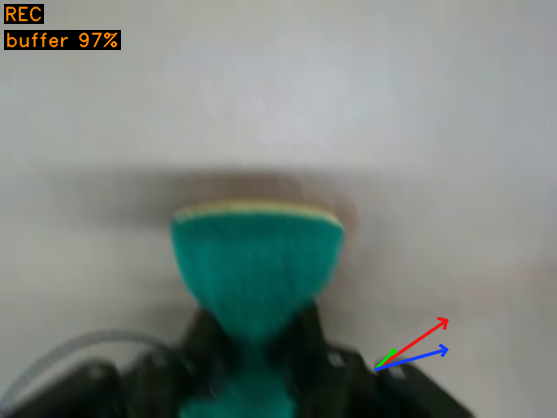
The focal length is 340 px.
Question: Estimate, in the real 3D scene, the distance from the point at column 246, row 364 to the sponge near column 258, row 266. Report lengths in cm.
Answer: 3.8 cm

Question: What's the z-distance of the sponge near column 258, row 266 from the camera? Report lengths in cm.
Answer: 12.3 cm

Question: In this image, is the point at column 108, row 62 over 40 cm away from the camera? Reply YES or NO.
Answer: NO

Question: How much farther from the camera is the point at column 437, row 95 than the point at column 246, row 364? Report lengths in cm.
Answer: 3.4 cm

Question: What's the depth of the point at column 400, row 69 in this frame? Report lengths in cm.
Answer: 15.8 cm

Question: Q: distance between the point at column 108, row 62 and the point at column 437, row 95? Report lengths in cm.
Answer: 15.6 cm

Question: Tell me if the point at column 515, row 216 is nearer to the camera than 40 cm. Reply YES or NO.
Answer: YES

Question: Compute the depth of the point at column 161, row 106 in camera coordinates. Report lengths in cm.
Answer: 15.9 cm

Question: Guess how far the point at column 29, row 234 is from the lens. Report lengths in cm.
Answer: 16.9 cm

